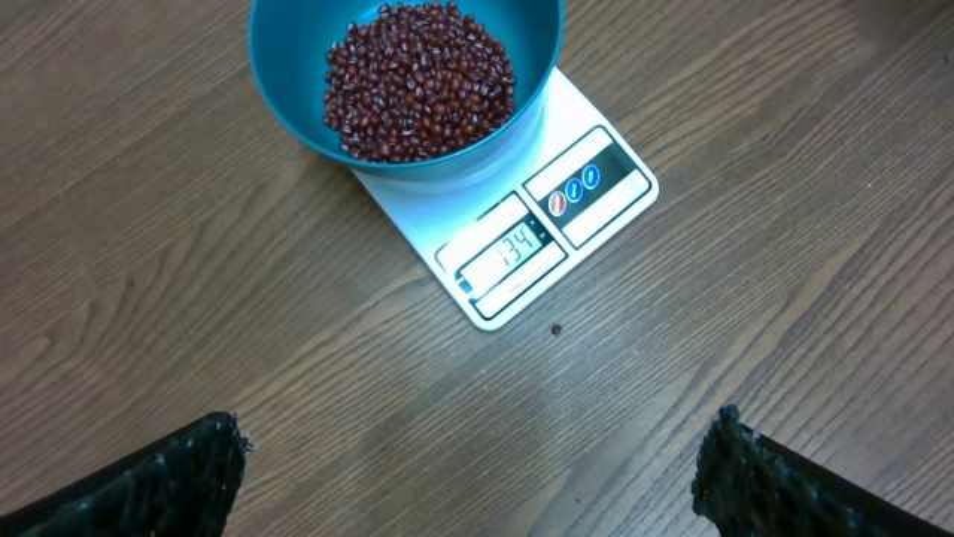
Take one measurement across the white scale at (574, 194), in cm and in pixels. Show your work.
Actual size ≈ 15.1 cm
Opposite edges: (420, 255), (601, 113)
Apparent size = √((601 − 420)² + (255 − 113)²) = 230 px
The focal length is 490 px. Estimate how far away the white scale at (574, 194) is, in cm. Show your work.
Distance from the camera = focal length × actual size / apparent size = 490 × 15.1 / 230 = 32.2 cm
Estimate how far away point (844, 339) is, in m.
0.302
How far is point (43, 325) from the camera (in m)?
0.335
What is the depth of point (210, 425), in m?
0.086
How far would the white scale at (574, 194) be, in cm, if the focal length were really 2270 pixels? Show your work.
Distance from the camera = focal length × actual size / apparent size = 2270 × 15.1 / 230 = 149.0 cm
